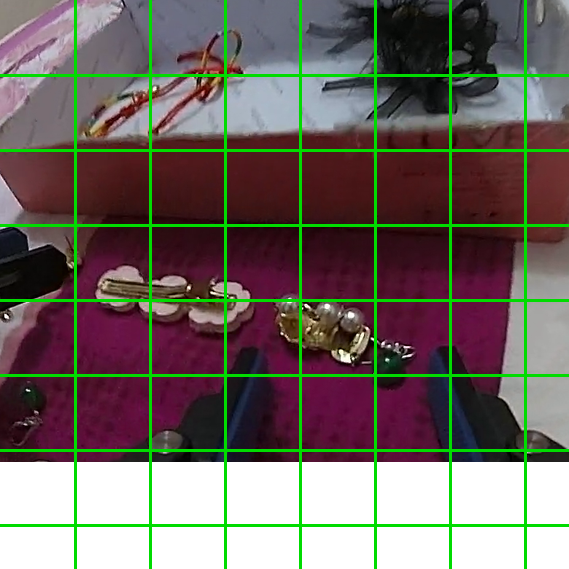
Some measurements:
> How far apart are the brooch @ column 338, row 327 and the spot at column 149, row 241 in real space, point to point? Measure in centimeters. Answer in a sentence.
I'd say 8.9cm.
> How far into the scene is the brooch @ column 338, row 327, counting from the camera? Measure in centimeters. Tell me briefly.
12.9cm, roughly.
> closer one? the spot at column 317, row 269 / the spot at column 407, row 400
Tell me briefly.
Looks like the spot at column 407, row 400.
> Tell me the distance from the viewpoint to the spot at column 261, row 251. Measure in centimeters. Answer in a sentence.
That's 15.8cm.
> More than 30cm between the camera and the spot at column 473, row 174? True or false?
false
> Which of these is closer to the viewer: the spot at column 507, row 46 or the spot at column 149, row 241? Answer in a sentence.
The spot at column 149, row 241 sits closer.
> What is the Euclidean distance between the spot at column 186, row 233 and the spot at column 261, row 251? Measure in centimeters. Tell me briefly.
3.5cm or so.
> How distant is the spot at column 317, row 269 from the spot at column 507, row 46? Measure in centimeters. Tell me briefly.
Straight line: 18.9cm.
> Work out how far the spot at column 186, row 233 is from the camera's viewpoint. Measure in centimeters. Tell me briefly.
Close to 17.5cm.
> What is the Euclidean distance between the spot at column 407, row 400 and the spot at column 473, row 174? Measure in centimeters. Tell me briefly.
Estimated: 6.8cm.
